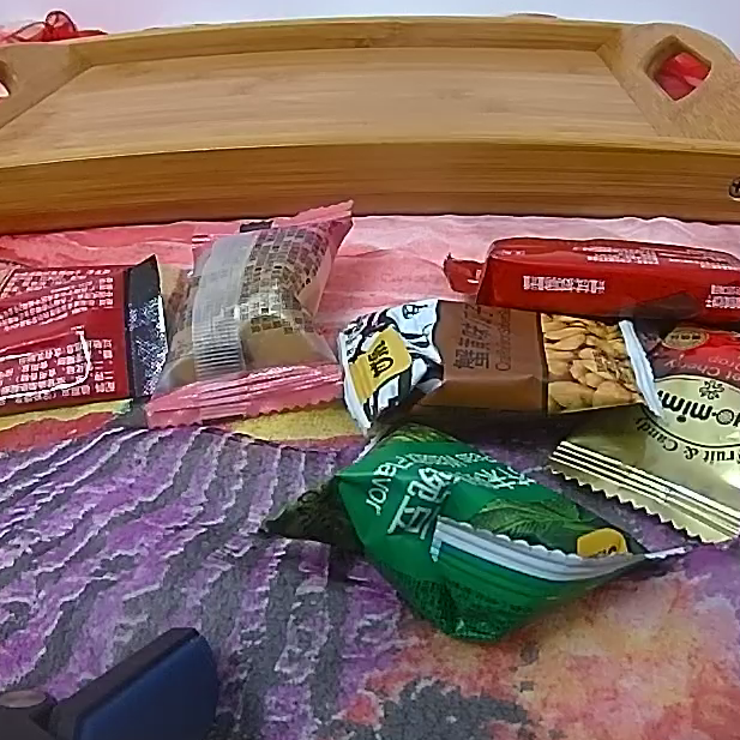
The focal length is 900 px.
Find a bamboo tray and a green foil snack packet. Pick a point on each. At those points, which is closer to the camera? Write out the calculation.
Bamboo tray: pixel (198, 94), depth ≈ 39.2 cm
Green foil snack packet: pixel (471, 542), depth ≈ 14.5 cm
Compare the depths: 14.5 < 39.2
Answer: green foil snack packet
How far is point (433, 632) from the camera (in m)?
0.157
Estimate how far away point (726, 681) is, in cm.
15.3
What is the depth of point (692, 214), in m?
0.283
